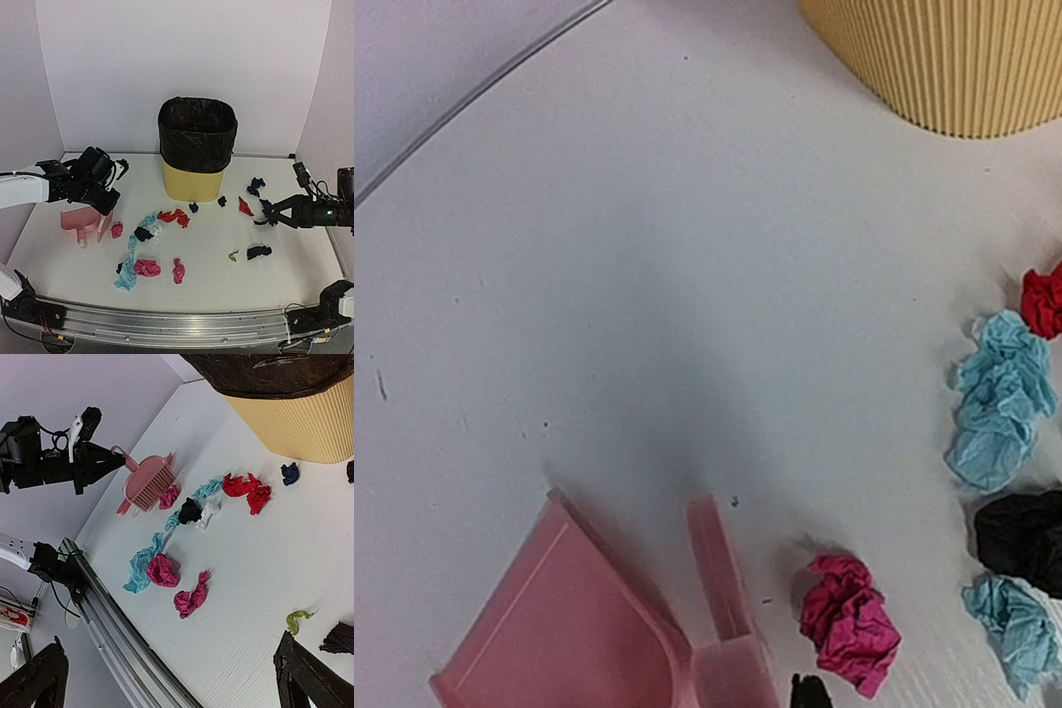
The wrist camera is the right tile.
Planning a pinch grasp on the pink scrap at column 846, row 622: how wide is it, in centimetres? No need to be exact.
3 centimetres.
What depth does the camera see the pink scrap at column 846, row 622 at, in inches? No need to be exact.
9 inches.
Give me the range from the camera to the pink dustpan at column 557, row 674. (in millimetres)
260 millimetres.
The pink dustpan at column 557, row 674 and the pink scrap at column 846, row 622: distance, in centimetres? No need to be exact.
15 centimetres.
